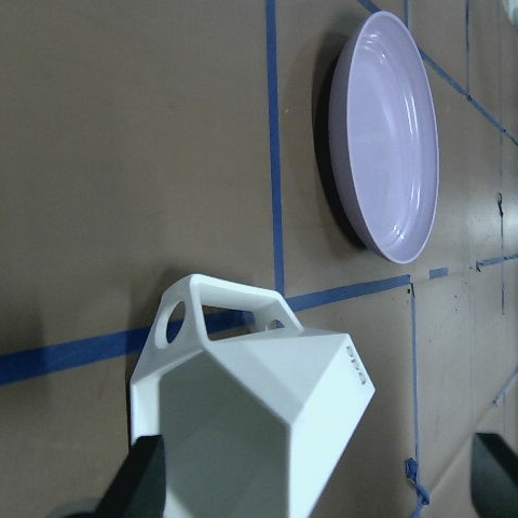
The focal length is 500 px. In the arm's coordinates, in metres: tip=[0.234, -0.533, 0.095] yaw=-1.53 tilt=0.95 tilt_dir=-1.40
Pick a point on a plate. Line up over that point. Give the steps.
Plate: at (382, 123)
Going straight down, the gripper lands at: (272, 428)
Error right in the picture ≈ 0.259 m
Error up in the picture ≈ 0.174 m
Picture right, in the arm's axes = (cos(yaw), sin(yaw)) = (cos(-1.53), sin(-1.53)) = (0.041, -0.999)
Picture up, in the arm's axes = (-sin(yaw), cos(yaw)) = (0.999, 0.041)
Move = error right × picture right + error up × picture up = 0.259 × (0.041, -0.999) + 0.174 × (0.999, 0.041) = (0.184, -0.252) m
Goal = tip + move = (0.234, -0.533) + (0.184, -0.252) = (0.418, -0.785) m
Length of the move = √(0.184² + (-0.252)²) = 0.312 m
Lined up before moving (within 0.02 m)? 0.312 ≥ 0.02, so no
